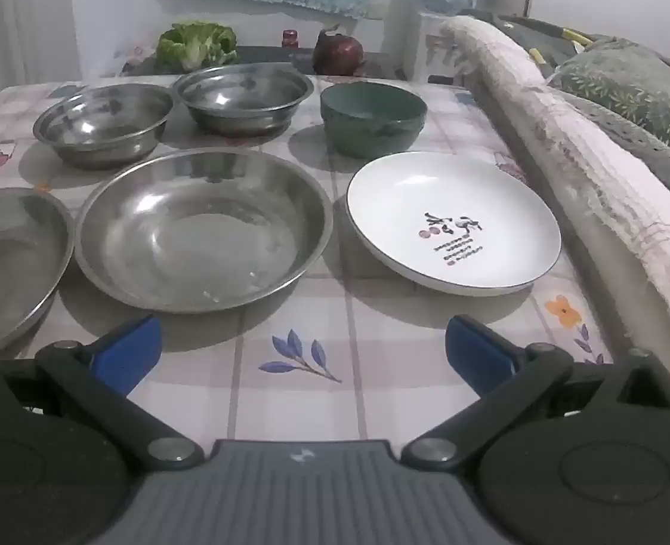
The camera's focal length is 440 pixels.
| pixel 278,226 compared to pixel 405,427, nearer | pixel 405,427 |
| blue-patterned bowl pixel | blue-patterned bowl not found |
| dark red onion (x, y) | 338,53 |
| camera range to the table at 296,387 | 10.3 in |
